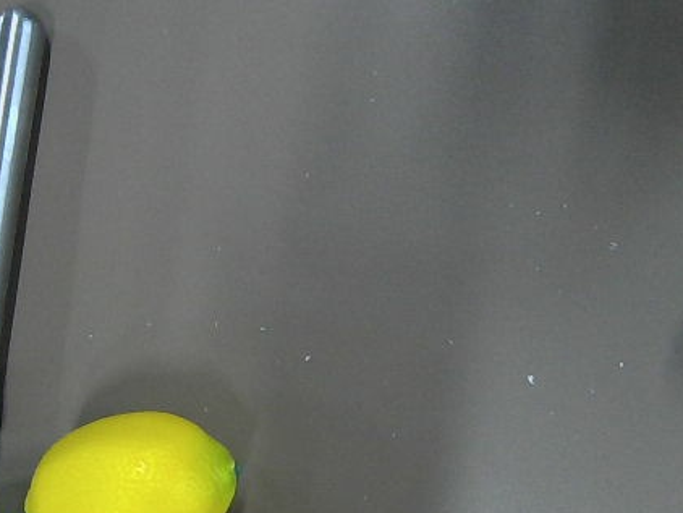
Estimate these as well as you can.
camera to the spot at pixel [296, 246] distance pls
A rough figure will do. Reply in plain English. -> The camera is 0.34 m from the spot at pixel [296, 246].
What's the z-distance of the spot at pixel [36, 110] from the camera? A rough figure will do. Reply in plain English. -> It's 0.36 m away.
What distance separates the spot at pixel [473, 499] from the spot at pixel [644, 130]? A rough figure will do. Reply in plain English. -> Just about 0.17 m.
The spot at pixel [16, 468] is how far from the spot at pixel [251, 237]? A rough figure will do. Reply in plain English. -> I'd say 0.16 m.
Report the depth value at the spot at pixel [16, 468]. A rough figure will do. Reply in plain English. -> Close to 0.36 m.
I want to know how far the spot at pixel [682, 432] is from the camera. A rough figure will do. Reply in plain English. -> Looks like 0.31 m.
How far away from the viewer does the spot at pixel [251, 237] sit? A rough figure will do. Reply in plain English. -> Looks like 0.34 m.
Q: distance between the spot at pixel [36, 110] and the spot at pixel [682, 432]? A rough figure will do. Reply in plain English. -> I get 0.33 m.
